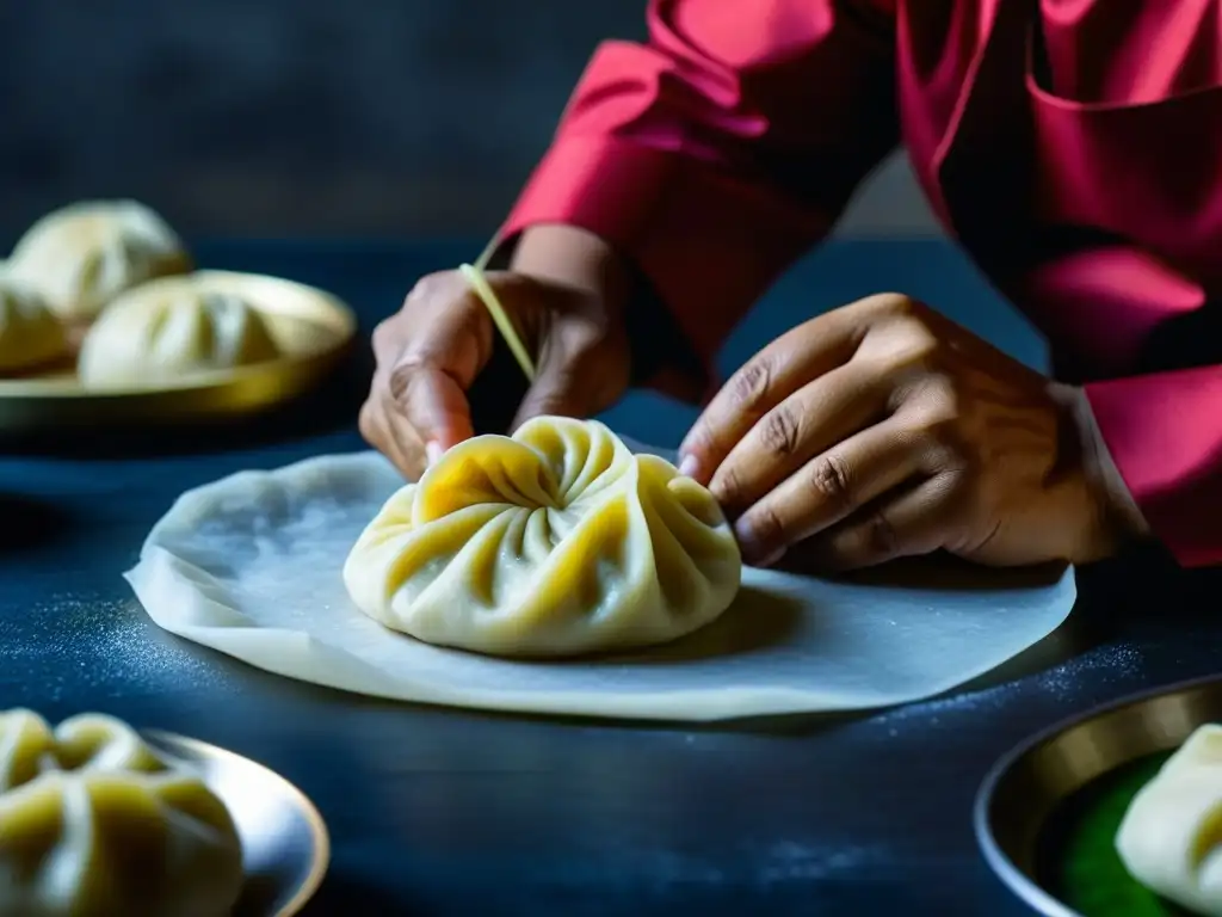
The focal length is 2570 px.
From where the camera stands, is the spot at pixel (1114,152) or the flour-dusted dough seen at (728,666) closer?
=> the flour-dusted dough seen at (728,666)
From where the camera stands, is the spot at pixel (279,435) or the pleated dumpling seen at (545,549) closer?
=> the pleated dumpling seen at (545,549)
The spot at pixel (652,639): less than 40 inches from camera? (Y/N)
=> Y
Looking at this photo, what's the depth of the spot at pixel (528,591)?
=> 24.2 inches
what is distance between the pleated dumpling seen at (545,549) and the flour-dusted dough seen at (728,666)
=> 2.4 inches
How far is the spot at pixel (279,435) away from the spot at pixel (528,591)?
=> 8.2 inches
